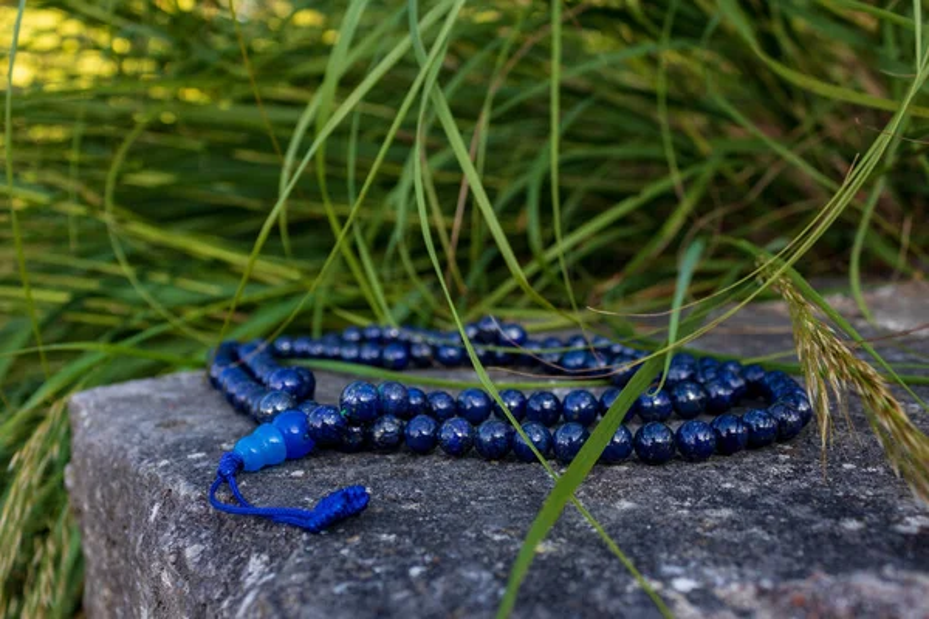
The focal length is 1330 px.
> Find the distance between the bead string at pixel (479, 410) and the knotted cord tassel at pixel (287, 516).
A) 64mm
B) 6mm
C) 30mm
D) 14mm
A) 64mm
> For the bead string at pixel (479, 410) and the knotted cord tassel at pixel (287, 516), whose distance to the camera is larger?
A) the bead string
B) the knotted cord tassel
A) the bead string
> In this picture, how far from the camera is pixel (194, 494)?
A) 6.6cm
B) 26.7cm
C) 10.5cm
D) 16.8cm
B) 26.7cm
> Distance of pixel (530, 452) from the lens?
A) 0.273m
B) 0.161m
A) 0.273m
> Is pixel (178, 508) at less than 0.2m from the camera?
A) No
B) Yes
A) No
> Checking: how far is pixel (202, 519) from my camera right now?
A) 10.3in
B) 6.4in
A) 10.3in
